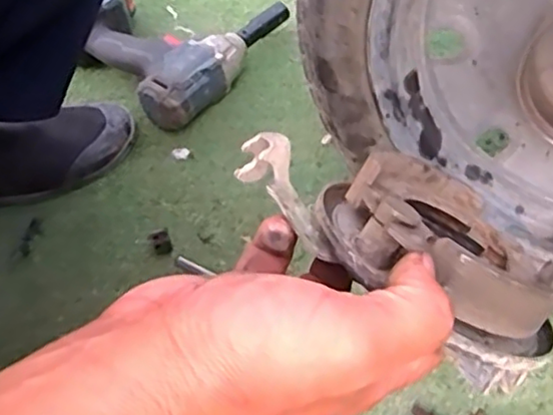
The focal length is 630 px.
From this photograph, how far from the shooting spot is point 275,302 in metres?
0.211

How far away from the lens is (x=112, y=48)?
700 mm

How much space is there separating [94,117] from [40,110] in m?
0.057

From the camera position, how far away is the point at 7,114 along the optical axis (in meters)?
0.580

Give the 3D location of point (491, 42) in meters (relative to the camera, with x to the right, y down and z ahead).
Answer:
(0.152, -0.117, 0.428)

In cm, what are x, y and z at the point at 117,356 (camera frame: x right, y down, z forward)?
(-4.8, 4.5, 20.7)

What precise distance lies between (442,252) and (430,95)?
250 mm

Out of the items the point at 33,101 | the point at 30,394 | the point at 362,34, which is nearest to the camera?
the point at 30,394

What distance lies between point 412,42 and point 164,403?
32.8 cm

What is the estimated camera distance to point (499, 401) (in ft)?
1.636

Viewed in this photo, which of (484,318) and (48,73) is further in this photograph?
(48,73)

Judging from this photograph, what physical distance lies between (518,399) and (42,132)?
49.6 cm

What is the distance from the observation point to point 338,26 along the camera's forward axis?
421 mm

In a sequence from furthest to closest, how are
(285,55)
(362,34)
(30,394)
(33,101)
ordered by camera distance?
(285,55)
(33,101)
(362,34)
(30,394)

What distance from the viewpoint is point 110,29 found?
716 millimetres

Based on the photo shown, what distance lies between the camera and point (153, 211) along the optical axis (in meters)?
0.629

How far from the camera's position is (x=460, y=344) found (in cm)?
24.5

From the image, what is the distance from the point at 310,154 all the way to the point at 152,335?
0.450 meters

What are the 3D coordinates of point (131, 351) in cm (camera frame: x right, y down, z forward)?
(-4.4, 4.4, 20.8)

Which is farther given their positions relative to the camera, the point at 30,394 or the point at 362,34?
the point at 362,34

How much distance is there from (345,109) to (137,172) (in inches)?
10.69

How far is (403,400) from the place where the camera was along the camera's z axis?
0.506 m
